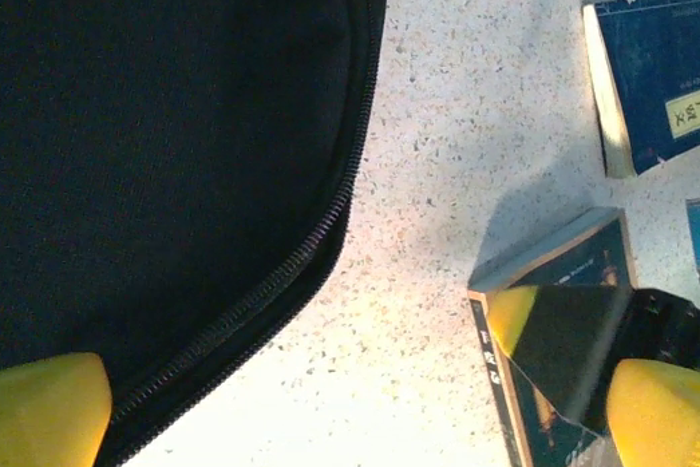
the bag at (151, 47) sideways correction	left 3.1 inches
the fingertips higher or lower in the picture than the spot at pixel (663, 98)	lower
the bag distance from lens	7.9 inches
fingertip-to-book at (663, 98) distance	16.7 inches
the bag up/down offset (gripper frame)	up 1.3 inches
